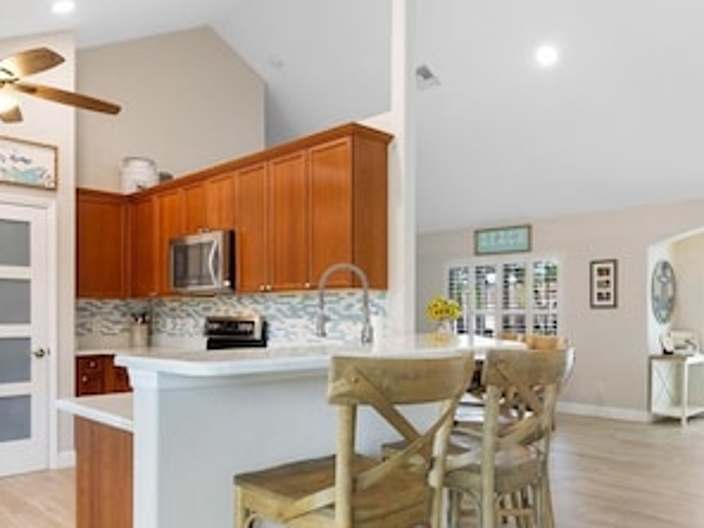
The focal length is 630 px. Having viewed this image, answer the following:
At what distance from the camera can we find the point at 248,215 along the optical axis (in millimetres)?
4500

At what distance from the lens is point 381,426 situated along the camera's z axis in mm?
2260

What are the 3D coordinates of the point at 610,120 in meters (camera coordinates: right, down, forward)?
(2.34, -1.27, 5.82)

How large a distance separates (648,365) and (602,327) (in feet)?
2.14

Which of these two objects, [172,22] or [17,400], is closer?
[17,400]

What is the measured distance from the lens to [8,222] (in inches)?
183

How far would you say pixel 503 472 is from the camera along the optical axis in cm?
186

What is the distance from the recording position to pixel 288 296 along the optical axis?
4562 millimetres

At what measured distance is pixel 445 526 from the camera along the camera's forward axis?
7.34ft

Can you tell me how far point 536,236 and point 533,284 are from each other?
581mm

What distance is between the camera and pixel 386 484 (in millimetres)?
1544

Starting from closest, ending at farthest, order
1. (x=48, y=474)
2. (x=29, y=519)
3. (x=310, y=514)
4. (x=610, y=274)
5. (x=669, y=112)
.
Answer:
(x=310, y=514), (x=29, y=519), (x=48, y=474), (x=669, y=112), (x=610, y=274)

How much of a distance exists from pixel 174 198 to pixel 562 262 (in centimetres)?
460

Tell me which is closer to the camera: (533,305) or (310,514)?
(310,514)

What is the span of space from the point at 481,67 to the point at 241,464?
483cm

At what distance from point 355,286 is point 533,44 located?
2.78 metres

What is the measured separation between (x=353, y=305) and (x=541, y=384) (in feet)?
7.45

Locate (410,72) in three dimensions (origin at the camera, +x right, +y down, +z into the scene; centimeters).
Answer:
(33, -105, 362)

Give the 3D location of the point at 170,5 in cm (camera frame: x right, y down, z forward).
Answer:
(-143, -200, 511)

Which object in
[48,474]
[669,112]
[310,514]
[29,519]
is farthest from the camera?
[669,112]

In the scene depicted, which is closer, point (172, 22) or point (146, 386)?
point (146, 386)

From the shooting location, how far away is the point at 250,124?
22.3 feet

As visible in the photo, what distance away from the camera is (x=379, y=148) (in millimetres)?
3703
